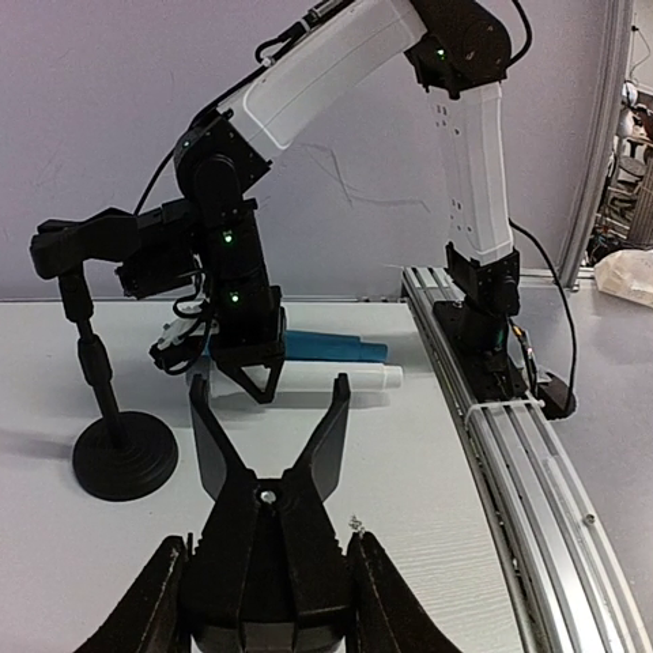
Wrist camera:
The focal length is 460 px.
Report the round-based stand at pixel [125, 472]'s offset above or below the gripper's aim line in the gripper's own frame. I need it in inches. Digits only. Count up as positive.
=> -8.7
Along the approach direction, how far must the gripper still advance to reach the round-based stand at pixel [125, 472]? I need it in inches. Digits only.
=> 9.7
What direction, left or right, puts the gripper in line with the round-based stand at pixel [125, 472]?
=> left
